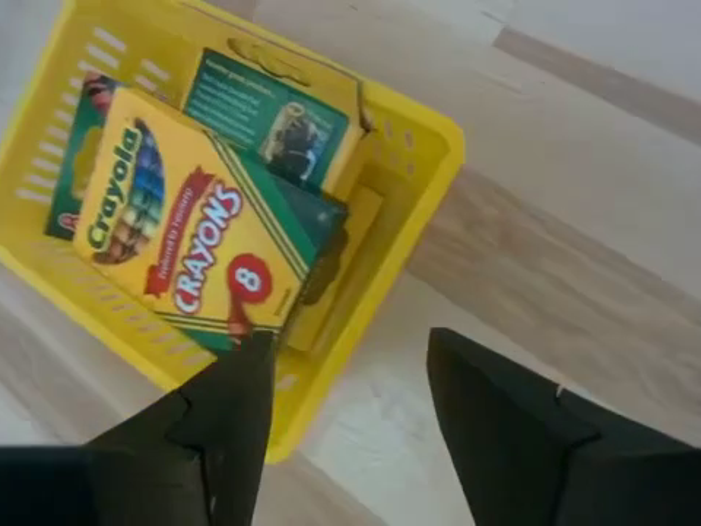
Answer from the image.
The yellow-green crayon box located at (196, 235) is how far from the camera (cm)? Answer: 16.7 centimetres
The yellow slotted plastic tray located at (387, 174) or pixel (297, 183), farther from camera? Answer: The yellow slotted plastic tray located at (387, 174)
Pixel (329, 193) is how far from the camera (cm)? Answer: 15.8 centimetres
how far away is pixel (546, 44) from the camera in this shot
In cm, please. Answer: 18.3 centimetres
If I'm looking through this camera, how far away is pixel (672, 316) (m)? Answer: 0.170 metres
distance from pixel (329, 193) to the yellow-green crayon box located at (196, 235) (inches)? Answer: 2.0 inches
